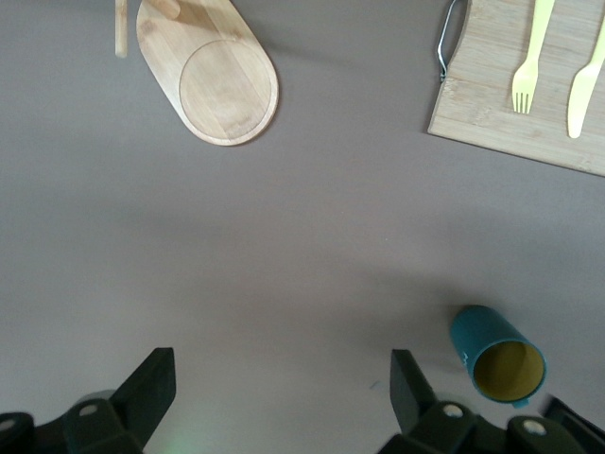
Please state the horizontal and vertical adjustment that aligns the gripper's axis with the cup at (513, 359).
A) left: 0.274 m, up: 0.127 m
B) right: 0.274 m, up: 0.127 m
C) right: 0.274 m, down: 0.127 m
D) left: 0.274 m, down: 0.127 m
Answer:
C) right: 0.274 m, down: 0.127 m
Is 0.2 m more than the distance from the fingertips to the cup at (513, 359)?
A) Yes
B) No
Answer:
B) No
